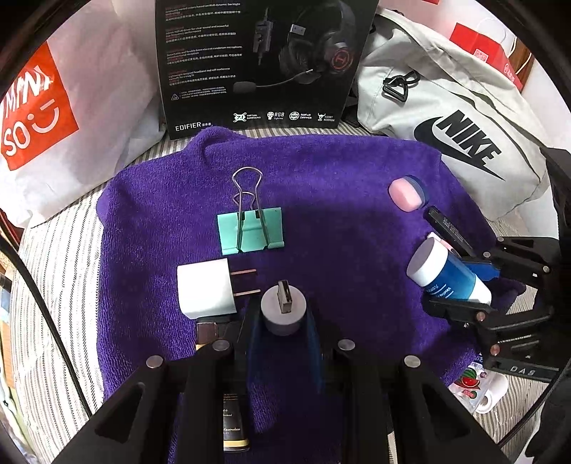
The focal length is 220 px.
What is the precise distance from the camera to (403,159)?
204mm

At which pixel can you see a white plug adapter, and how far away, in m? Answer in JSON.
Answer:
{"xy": [207, 289], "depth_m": 0.104}

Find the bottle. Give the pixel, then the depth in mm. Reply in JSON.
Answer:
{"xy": [446, 275], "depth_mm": 120}

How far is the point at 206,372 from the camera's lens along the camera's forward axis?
0.06 meters

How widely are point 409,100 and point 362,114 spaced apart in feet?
0.24

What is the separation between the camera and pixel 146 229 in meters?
0.13

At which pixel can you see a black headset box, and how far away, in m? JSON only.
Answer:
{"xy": [261, 61], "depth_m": 0.153}

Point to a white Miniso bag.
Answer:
(64, 107)

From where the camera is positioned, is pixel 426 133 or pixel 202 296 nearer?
pixel 202 296

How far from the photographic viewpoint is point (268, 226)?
14.1 cm

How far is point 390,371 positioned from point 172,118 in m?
0.27

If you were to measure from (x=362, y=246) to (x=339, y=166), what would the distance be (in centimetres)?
8.0

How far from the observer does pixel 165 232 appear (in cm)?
13.8

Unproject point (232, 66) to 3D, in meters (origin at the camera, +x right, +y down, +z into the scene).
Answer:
(-0.047, -0.172, 0.150)

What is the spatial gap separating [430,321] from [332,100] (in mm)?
252

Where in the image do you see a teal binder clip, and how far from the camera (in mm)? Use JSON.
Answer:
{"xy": [252, 230], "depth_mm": 138}

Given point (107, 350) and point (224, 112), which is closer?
point (107, 350)

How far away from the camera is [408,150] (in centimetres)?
20.1

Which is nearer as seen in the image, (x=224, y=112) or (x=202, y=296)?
(x=202, y=296)

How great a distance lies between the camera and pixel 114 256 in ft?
0.34

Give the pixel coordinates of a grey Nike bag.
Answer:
(457, 114)

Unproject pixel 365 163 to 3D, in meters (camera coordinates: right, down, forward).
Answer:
(0.084, -0.084, 0.196)

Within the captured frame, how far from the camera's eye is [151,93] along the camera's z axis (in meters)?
0.15
